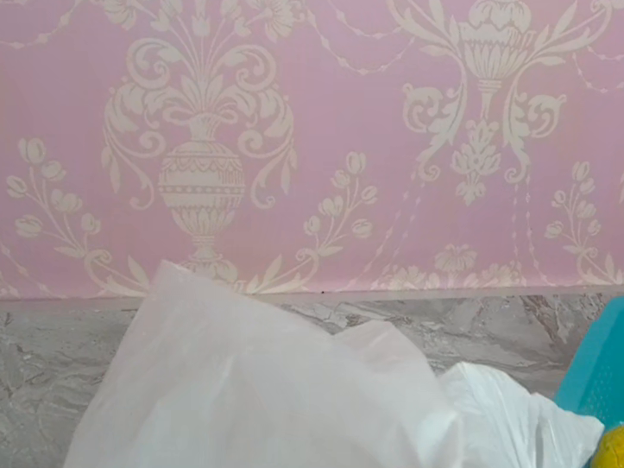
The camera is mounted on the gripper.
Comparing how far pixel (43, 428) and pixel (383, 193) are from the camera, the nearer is pixel (43, 428).
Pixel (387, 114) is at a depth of 59 centimetres.
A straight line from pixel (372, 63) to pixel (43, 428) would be 40 centimetres long.
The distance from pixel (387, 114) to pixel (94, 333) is 34 centimetres.
